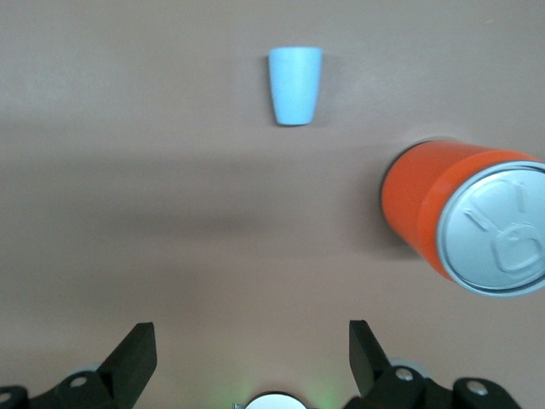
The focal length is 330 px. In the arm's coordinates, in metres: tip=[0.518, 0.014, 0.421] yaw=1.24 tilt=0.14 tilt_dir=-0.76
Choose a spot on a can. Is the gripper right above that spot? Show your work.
Can: pixel (464, 204)
Going straight down, the gripper lands at: (280, 181)
Offset right in the image ≈ 0.211 m
Offset up in the image ≈ 0.009 m, ignoring height (the point only appears below the landing spot because of the viewpoint)
Image right, in the arm's axes = (cos(yaw), sin(yaw)) = (cos(1.24), sin(1.24)) = (0.325, 0.946)
Image up, in the arm's axes = (-sin(yaw), cos(yaw)) = (-0.946, 0.325)
Move = offset right × image right + offset up × image up = 0.211 × (0.325, 0.946) + 0.009 × (-0.946, 0.325) = (0.060, 0.203) m
New position = tip + move = (0.518, 0.014) + (0.060, 0.203) = (0.578, 0.217) m
Length of the move = √(0.060² + 0.203²) = 0.212 m
Lined up (within 0.02 m)? 0.212 ≥ 0.02, so no
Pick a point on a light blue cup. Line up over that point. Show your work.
Light blue cup: pixel (294, 66)
Going straight down, the gripper lands at: (280, 181)
Offset right in the image ≈ 0.024 m
Offset up in the image ≈ 0.174 m
Image right, in the arm's axes = (cos(yaw), sin(yaw)) = (cos(1.24), sin(1.24)) = (0.325, 0.946)
Image up, in the arm's axes = (-sin(yaw), cos(yaw)) = (-0.946, 0.325)
Move = offset right × image right + offset up × image up = 0.024 × (0.325, 0.946) + 0.174 × (-0.946, 0.325) = (-0.157, 0.079) m
New position = tip + move = (0.518, 0.014) + (-0.157, 0.079) = (0.361, 0.093) m
Length of the move = √((-0.157)² + 0.079²) = 0.176 m
Lined up before the move (within 0.02 m)? 0.176 ≥ 0.02, so no
